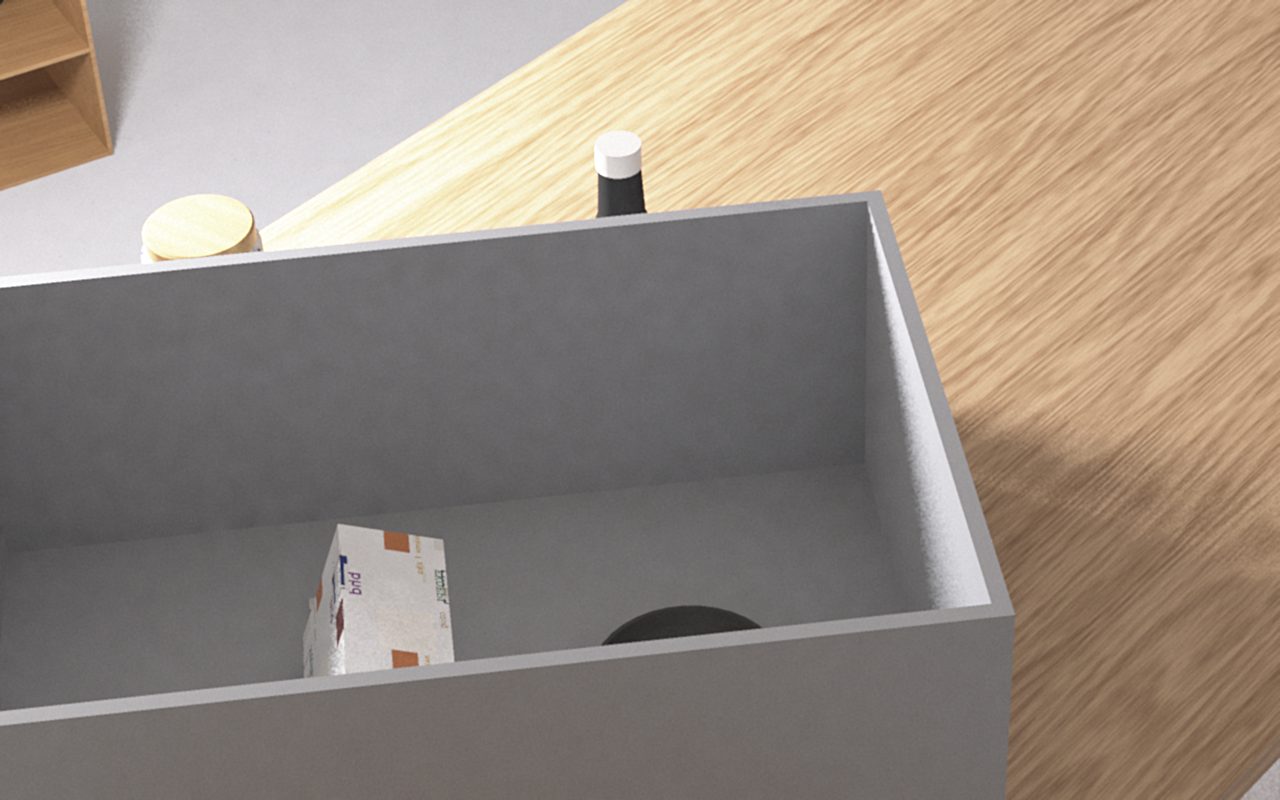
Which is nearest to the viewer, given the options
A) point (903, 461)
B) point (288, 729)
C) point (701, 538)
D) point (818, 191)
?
point (288, 729)

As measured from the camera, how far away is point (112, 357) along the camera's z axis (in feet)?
6.08

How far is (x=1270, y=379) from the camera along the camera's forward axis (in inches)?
80.21

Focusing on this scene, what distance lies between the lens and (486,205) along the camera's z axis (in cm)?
224.3

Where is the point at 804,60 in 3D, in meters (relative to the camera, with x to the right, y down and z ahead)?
(0.135, -0.278, 2.386)

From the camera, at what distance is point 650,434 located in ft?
6.38

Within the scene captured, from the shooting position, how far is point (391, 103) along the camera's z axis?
3.70 m

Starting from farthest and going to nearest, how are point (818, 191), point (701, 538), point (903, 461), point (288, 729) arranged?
point (818, 191) → point (701, 538) → point (903, 461) → point (288, 729)

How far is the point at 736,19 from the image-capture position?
244.0 centimetres

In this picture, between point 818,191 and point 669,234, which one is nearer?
point 669,234

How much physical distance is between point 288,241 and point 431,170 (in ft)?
0.45

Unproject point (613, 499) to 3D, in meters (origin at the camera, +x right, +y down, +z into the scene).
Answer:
(-0.018, 0.067, 1.961)

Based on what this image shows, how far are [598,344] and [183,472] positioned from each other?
0.29m

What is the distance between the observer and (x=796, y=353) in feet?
6.28

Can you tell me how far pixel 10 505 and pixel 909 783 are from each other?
2.155ft

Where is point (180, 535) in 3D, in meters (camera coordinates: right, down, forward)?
(-0.308, 0.091, 1.951)

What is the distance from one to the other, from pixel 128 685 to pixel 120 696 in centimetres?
1.0

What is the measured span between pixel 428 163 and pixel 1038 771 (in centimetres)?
78.8

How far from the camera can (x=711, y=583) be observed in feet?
6.21

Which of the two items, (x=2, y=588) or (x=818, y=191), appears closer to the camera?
(x=2, y=588)

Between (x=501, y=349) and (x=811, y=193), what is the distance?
43.5 cm

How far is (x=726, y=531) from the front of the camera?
1.93 meters
